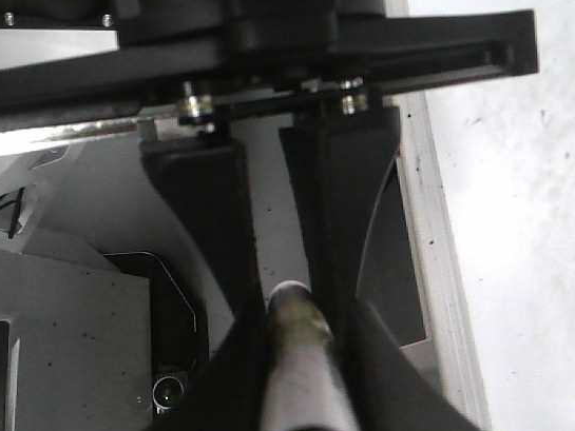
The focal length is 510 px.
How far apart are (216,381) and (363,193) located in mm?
65

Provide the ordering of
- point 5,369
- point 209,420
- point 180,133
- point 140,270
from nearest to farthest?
point 209,420 → point 180,133 → point 5,369 → point 140,270

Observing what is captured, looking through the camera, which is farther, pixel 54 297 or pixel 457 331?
pixel 54 297

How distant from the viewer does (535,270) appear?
243mm

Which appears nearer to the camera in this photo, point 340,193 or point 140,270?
point 340,193

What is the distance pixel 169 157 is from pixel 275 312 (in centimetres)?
4.1

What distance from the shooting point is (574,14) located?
0.26m

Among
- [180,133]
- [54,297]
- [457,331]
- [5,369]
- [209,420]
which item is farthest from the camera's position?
[54,297]

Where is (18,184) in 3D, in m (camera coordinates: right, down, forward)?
(-0.223, -0.026, 0.438)

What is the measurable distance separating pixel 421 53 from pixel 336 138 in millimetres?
34

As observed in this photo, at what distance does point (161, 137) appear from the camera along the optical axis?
11.6 centimetres

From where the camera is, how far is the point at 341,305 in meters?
0.14

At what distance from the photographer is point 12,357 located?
506 mm

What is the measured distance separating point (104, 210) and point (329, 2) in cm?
114.5

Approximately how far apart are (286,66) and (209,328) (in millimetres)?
1039

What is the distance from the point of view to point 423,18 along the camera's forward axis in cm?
13.0

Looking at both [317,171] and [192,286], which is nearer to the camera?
[317,171]

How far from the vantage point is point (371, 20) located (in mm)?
119

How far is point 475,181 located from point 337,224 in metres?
0.17

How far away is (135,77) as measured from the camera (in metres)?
0.11

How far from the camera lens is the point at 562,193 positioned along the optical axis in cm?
24.2

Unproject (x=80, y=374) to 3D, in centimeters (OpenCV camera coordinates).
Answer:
(-23.8, 18.3, 61.4)

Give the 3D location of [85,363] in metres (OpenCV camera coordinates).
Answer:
(-0.238, 0.174, 0.629)
